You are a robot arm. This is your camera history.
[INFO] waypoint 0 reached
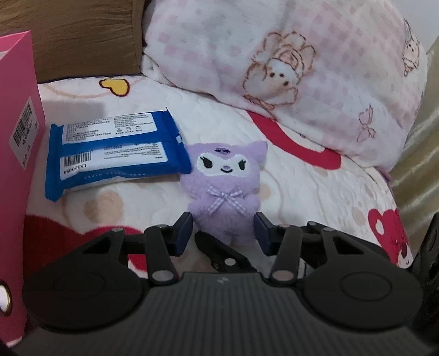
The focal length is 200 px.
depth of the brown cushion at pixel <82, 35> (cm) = 15.2
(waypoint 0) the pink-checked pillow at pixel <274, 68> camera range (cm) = 25.2
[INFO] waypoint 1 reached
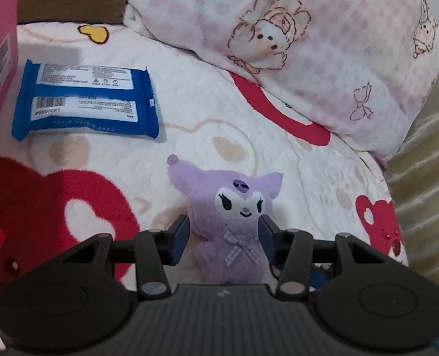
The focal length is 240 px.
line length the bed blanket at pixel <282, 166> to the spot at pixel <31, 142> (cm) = 27.2
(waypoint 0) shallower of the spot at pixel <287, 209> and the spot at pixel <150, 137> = spot at pixel <150, 137>
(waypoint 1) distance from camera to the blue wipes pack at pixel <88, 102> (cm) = 16.4
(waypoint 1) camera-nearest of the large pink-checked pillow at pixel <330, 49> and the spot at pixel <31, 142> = spot at pixel <31, 142>
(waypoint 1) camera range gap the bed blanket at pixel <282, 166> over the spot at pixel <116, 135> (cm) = 9.6
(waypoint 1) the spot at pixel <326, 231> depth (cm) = 28.3
